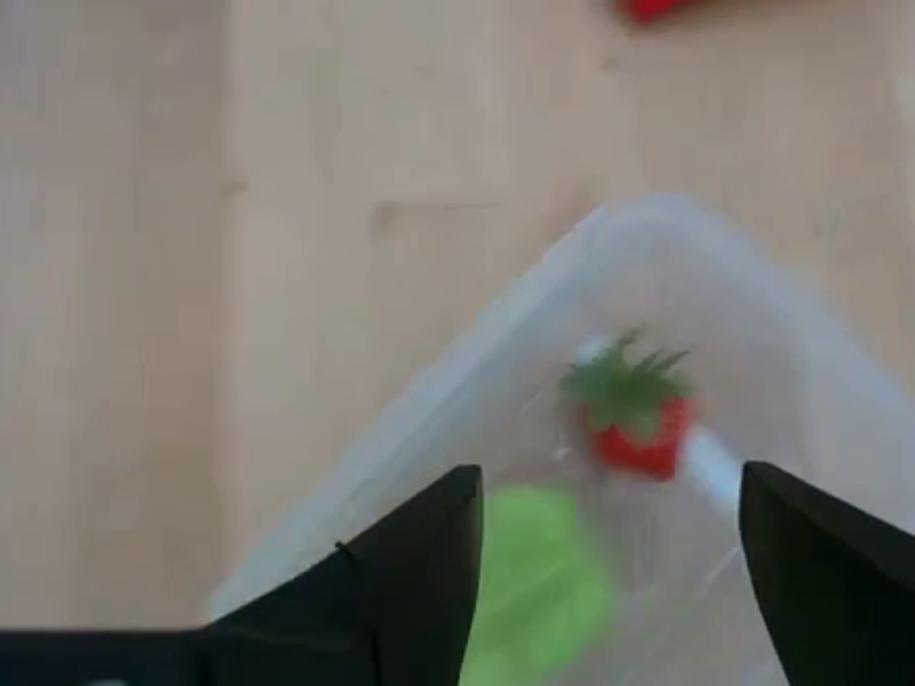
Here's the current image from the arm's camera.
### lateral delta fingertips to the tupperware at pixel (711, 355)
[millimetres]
45 mm to the right or so.

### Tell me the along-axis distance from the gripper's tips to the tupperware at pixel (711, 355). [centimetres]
About 11.7 cm along the axis.

